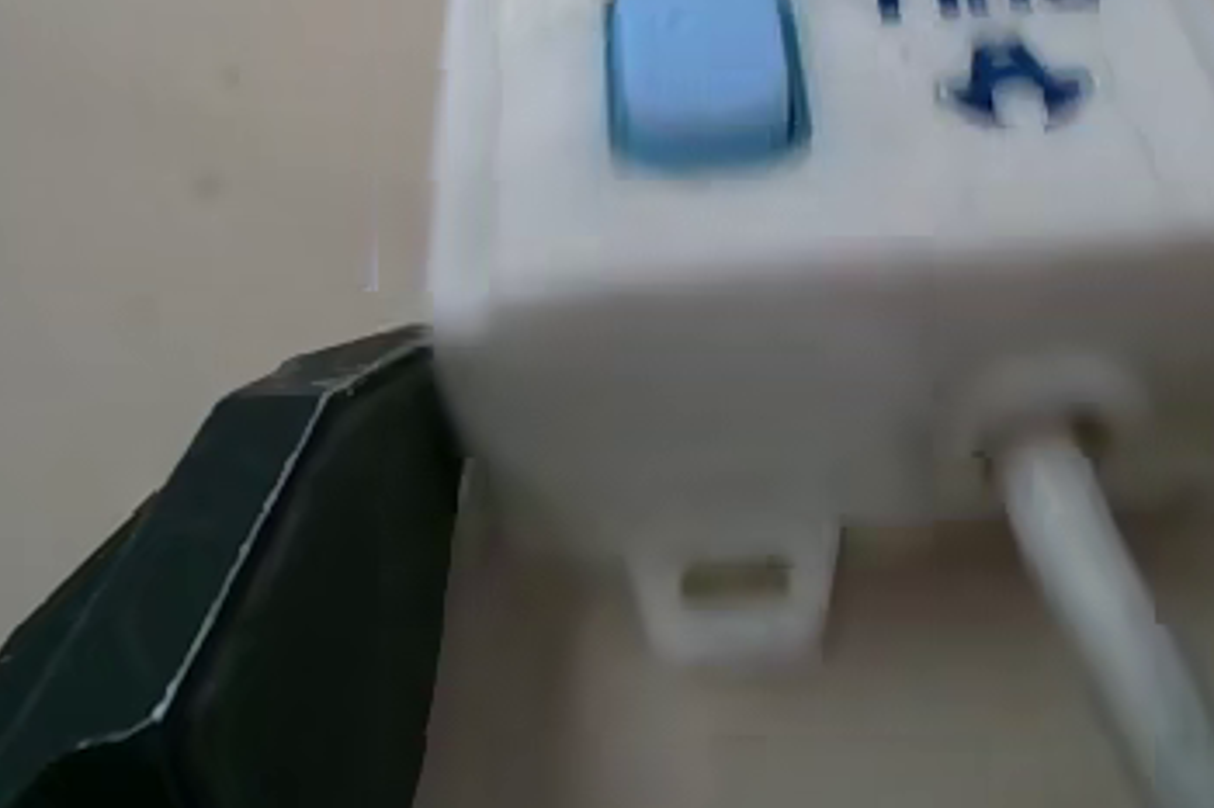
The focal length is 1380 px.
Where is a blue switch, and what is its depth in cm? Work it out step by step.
Position in the image: (698, 67)
Edges: (603, 69), (797, 55)
Size in the image = sqrt((797 - 603)^2 + (69 - 55)^2) = 195 px
Actual size ≈ 1.3 cm
Distance from the camera = focal length * actual size / size in the image = 1380 * 1.3 / 195 = 9.2 cm
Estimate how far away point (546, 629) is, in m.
0.102
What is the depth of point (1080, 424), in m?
0.092
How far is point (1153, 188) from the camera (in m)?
0.087
